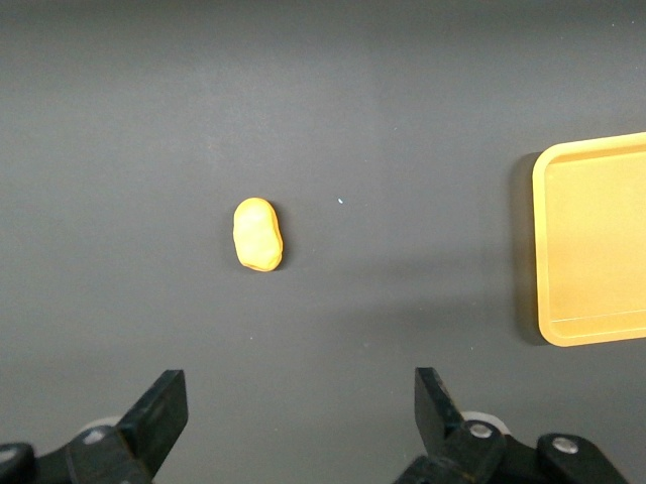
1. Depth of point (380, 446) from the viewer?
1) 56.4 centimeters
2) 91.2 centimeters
1
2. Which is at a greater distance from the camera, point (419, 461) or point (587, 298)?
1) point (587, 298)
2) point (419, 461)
1
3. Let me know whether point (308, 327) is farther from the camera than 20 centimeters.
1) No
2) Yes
2
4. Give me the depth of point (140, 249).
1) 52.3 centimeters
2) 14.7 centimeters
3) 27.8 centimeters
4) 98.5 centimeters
1
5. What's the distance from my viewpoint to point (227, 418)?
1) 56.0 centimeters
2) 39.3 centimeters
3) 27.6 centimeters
1
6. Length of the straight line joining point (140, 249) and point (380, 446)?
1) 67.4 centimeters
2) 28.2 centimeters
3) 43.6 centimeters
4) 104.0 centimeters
3
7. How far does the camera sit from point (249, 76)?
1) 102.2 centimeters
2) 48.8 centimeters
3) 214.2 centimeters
2
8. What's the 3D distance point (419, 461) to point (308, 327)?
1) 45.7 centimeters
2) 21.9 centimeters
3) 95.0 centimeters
1
